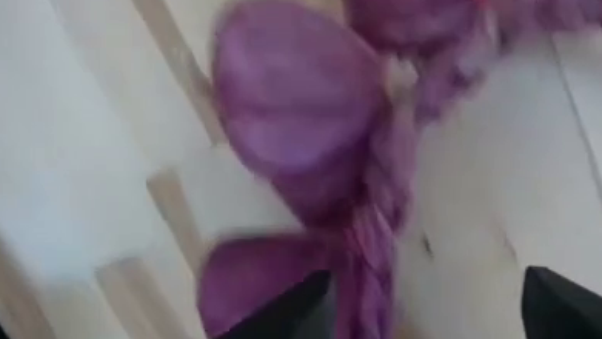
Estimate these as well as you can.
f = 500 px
Point to the braid.
Answer: (381, 218)
